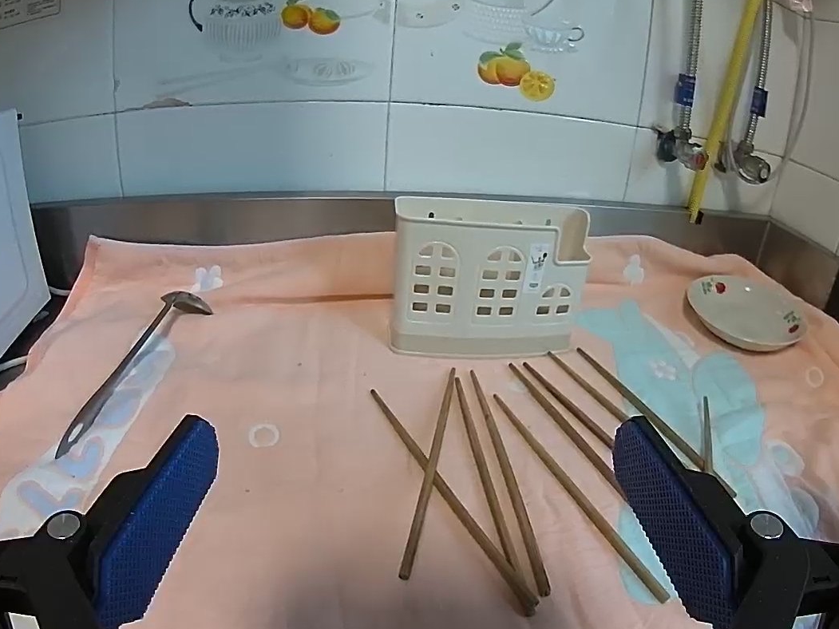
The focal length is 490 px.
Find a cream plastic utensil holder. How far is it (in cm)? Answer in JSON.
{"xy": [485, 277], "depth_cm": 44.9}
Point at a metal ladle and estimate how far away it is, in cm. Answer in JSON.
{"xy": [131, 361], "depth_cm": 40.7}
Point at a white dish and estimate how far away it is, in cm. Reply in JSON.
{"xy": [745, 314], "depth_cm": 58.1}
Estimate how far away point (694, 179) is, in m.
0.63
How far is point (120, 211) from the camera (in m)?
0.51
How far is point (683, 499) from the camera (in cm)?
7.6
